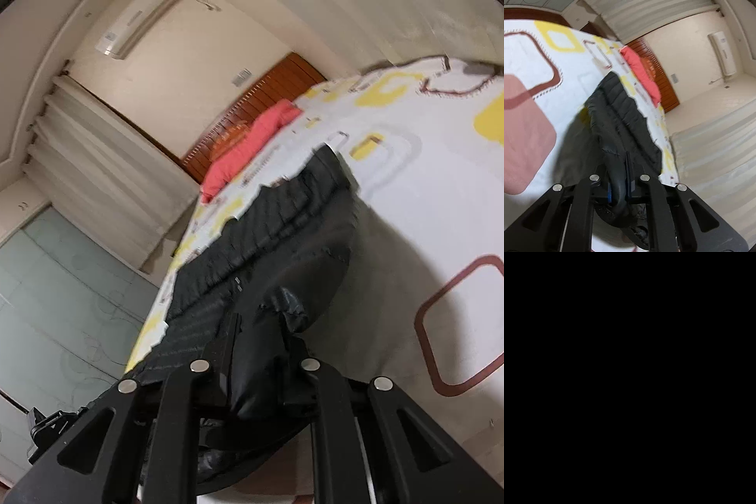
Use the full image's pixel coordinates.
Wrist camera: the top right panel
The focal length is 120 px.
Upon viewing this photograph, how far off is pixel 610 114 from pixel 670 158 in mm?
924

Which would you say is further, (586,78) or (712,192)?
(712,192)

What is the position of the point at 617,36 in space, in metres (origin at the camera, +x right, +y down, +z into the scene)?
(-0.160, -1.420, 1.501)

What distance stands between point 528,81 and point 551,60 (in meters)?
0.12

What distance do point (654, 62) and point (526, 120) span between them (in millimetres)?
1973

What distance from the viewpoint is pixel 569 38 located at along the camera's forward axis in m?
0.38

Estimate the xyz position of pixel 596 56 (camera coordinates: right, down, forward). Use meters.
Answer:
(-0.176, -0.381, 0.558)

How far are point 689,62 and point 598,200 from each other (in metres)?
2.24

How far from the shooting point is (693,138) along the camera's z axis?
4.071 feet

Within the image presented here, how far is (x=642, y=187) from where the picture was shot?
0.07 meters

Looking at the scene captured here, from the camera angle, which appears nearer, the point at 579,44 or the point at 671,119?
the point at 579,44

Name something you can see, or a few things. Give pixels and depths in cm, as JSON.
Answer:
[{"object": "black quilted puffer jacket", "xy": [620, 109], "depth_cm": 44.3}, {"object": "red pillow", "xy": [640, 66], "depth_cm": 139.0}, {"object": "wooden headboard", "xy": [661, 77], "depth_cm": 185.2}]

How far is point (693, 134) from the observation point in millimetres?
1258

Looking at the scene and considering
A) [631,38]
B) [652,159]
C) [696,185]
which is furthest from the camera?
[631,38]

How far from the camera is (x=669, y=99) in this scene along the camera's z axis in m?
2.03

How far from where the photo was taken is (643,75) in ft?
4.69

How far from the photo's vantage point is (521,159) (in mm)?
123

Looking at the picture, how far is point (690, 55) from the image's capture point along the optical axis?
62.83 inches
